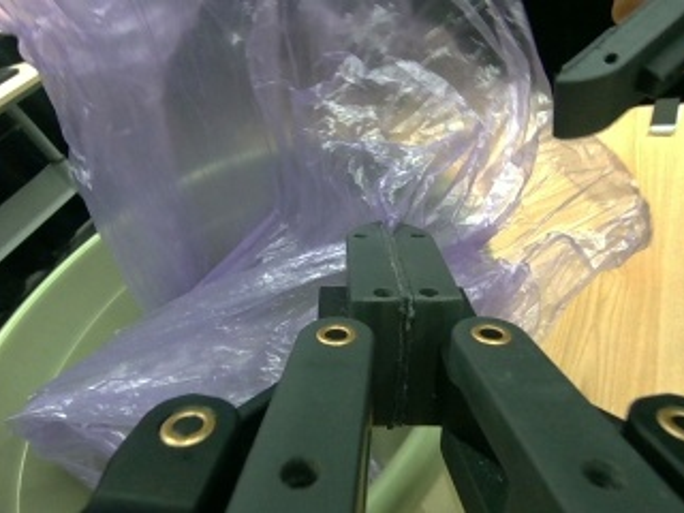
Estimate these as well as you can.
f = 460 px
Work out how far the spot at (x=313, y=473) is from the spot at (x=88, y=246). In m, please. Number only. Answer: 0.234
By how much does the camera's distance to the spot at (x=392, y=398) exceed its distance to the spot at (x=313, y=473)? In m, please. Number only. Answer: 0.038
The spot at (x=616, y=276): more than 0.58 m from the lens or not? Return a boolean. Answer: False
depth of the spot at (x=591, y=315)
In m, please. Number only. Answer: 0.333
Range to the spot at (x=625, y=300)? In m, please. Number only. Answer: 0.332
Calculate the distance from the spot at (x=616, y=276) to the spot at (x=392, y=398). In m, please. Number only. Answer: 0.325
what depth is the spot at (x=88, y=246) at
In m, please. Number only. Answer: 0.243
Camera distance of the spot at (x=400, y=402)? In m, please. Number only. Answer: 0.088
